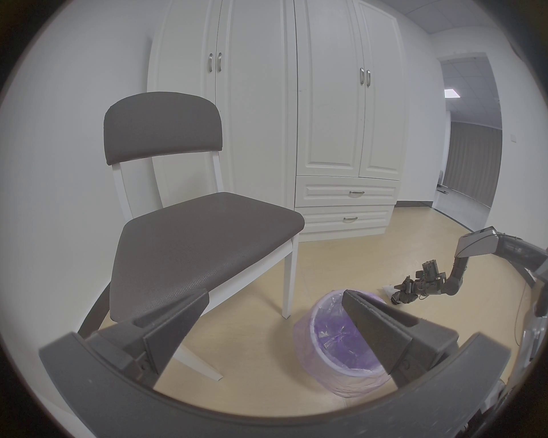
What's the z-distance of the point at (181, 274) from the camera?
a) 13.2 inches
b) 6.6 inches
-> b)
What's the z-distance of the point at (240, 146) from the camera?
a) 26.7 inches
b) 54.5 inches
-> a)
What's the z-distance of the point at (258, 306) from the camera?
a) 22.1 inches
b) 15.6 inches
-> a)
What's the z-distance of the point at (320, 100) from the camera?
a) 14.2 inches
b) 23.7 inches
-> b)
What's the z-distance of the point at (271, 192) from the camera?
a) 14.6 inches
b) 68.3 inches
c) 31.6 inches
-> c)
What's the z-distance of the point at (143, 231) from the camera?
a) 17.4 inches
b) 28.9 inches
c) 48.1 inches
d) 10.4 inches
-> d)
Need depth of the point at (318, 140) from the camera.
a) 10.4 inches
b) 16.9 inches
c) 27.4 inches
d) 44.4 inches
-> c)
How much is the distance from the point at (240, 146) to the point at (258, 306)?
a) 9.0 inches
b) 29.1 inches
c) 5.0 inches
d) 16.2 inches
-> b)
